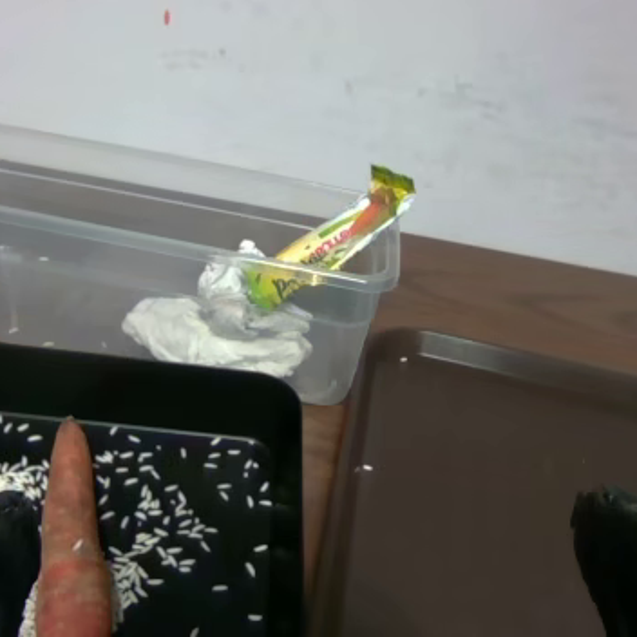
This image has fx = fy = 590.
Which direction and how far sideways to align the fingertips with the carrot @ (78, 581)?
Left: 3.3 in
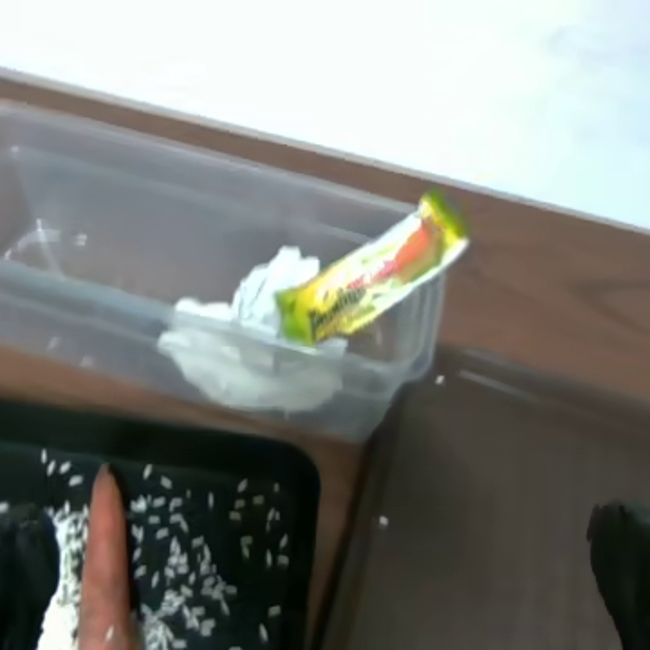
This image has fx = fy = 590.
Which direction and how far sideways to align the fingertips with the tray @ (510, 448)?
Right: 5.0 in
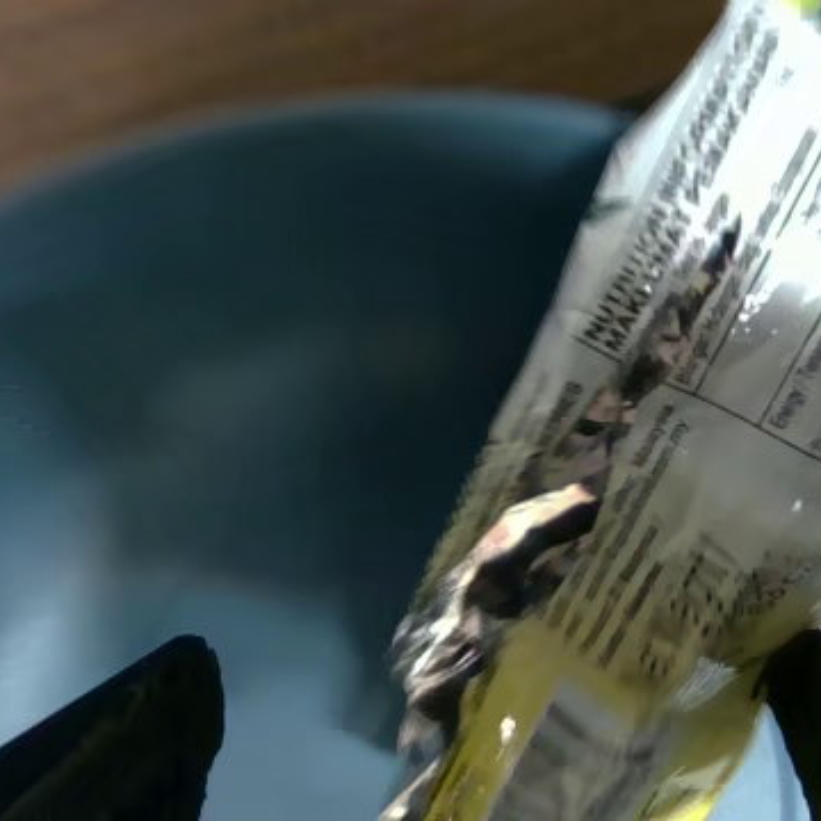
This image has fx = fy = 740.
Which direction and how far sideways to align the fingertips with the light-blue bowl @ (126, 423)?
Left: 2.2 in
